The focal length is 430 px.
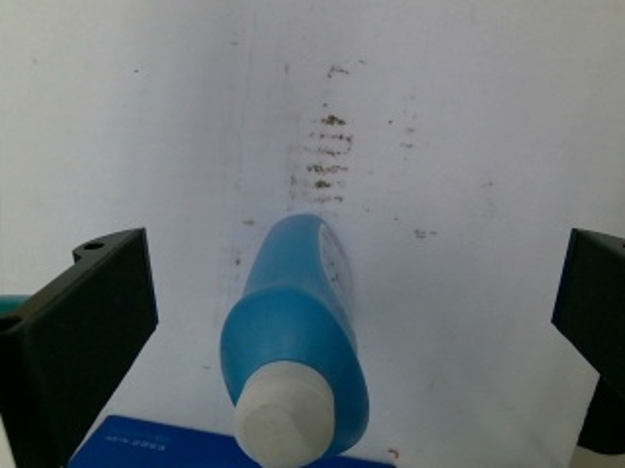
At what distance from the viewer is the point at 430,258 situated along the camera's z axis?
12.37 inches

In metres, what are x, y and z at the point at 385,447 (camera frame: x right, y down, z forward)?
(0.061, 0.178, 0.350)

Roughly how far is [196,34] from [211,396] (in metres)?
0.28

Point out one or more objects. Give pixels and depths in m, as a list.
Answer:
- white cap [286,416]: 0.124 m

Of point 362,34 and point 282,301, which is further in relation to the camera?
point 362,34

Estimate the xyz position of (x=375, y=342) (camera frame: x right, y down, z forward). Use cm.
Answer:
(5.0, 8.5, 33.1)

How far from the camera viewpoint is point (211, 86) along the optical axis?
0.963 feet

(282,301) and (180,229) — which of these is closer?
(282,301)

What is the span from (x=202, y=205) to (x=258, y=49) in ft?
0.38

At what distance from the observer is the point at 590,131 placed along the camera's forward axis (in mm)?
289

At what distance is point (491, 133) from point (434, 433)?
242 millimetres

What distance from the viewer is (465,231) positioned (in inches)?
12.13

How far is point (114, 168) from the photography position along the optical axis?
30.9 centimetres

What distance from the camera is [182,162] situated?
12.06 inches

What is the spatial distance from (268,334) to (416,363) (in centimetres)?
21.6

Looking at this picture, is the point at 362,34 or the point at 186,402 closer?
the point at 362,34

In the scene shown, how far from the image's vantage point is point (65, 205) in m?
0.32

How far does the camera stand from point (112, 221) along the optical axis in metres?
0.32
